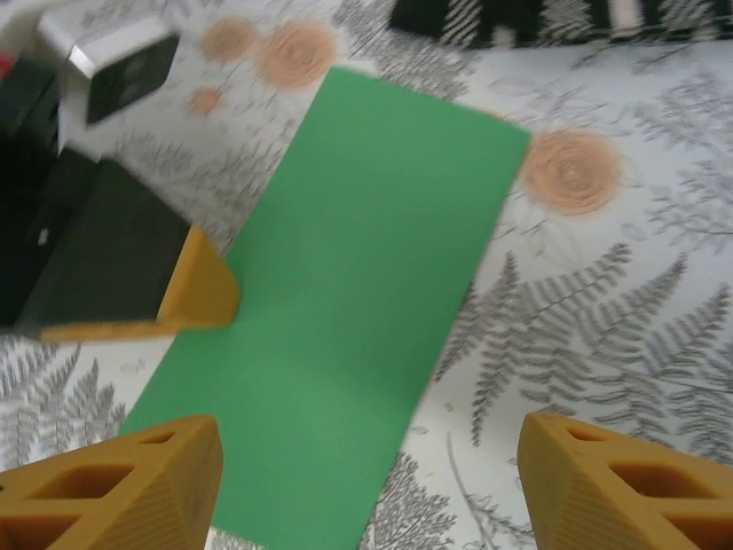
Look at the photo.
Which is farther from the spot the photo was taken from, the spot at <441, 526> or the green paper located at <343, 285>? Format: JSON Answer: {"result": "green paper located at <343, 285>"}
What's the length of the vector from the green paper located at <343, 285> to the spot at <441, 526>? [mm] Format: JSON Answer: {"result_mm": 102}
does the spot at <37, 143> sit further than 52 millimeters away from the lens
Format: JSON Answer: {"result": true}
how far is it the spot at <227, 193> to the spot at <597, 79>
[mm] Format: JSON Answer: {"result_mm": 180}
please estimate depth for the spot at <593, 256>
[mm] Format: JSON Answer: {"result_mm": 184}
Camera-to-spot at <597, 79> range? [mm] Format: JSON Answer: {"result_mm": 202}
